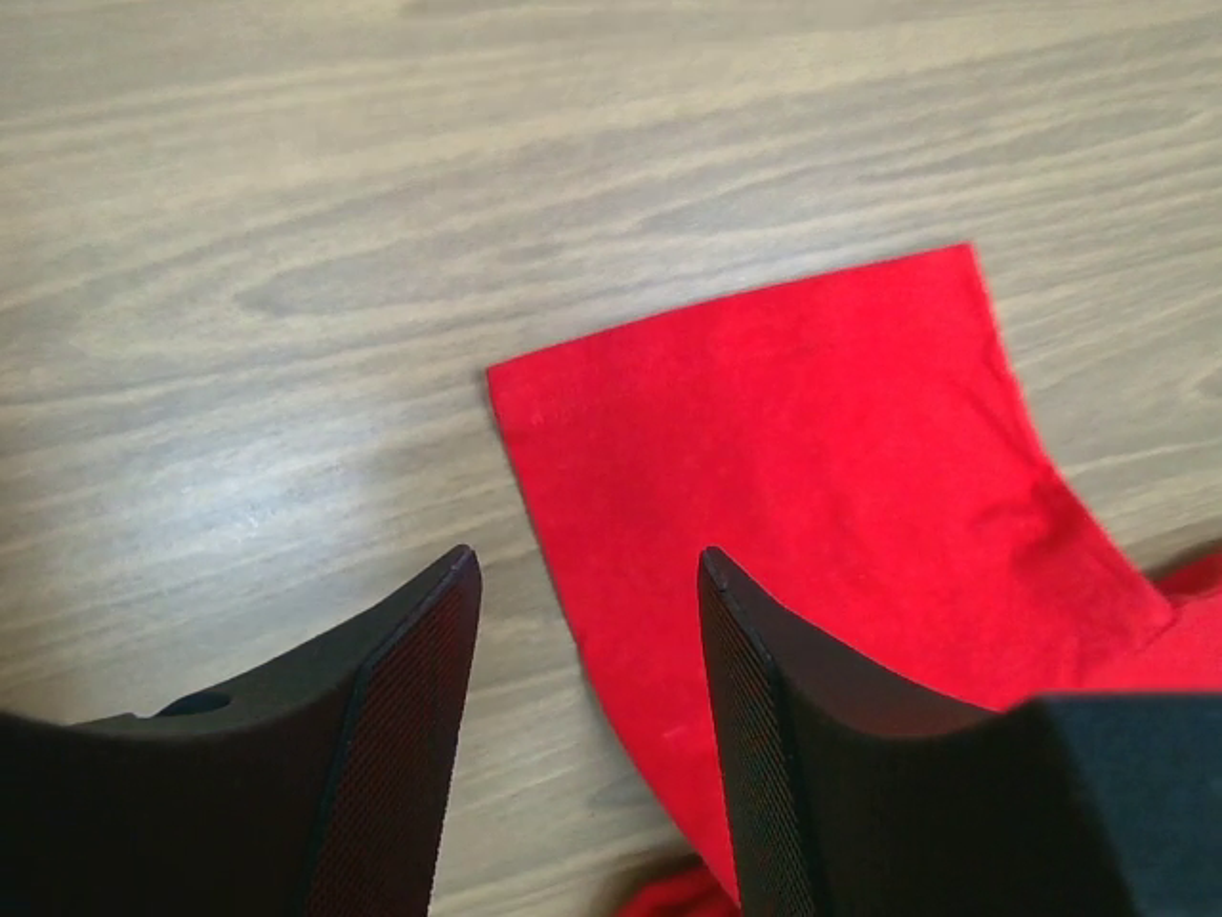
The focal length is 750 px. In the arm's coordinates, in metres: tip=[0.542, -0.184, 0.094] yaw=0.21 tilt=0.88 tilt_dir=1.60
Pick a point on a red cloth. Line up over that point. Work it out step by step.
Red cloth: pixel (829, 428)
Where the gripper would land: (542, 529)
Error right in the picture: about 0.091 m
Error up in the picture: about 0.030 m
Picture right, in the arm's axes = (cos(yaw), sin(yaw)) = (cos(0.21), sin(0.21)) = (0.978, 0.208)
Picture up, in the arm's axes = (-sin(yaw), cos(yaw)) = (-0.208, 0.978)
Move = error right * picture right + error up * picture up = 0.091 * (0.978, 0.208) + 0.030 * (-0.208, 0.978) = (0.083, 0.048) m
Goal = tip + move = (0.542, -0.184) + (0.083, 0.048) = (0.625, -0.136) m
Distance to move = sqrt(0.083^2 + 0.048^2) = 0.096 m
Lined up before the move (within 0.02 m)? 0.096 >= 0.02, so no
